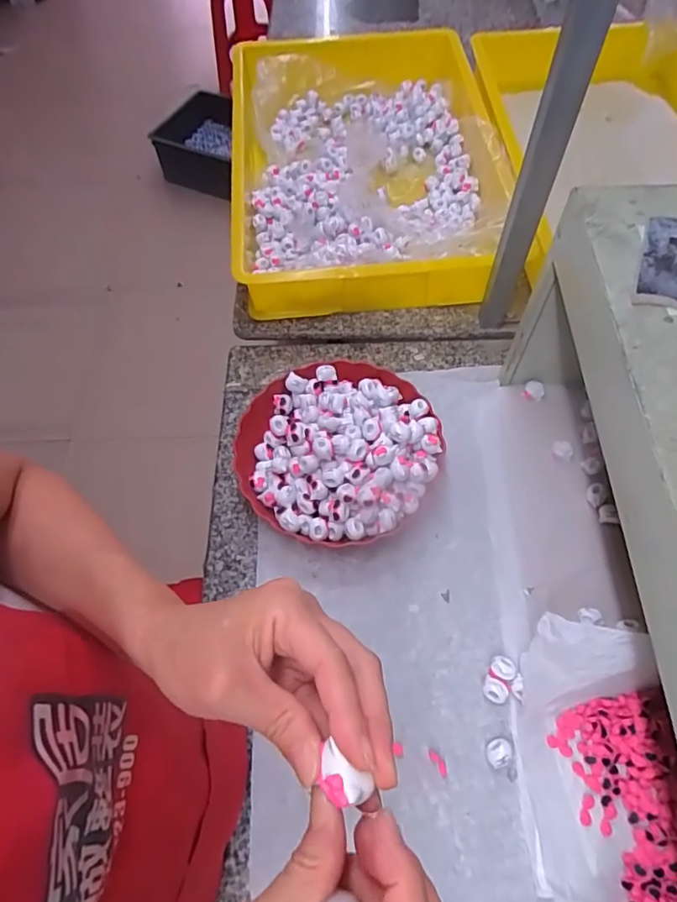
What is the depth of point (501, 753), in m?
0.488
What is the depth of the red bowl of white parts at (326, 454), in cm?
62.3
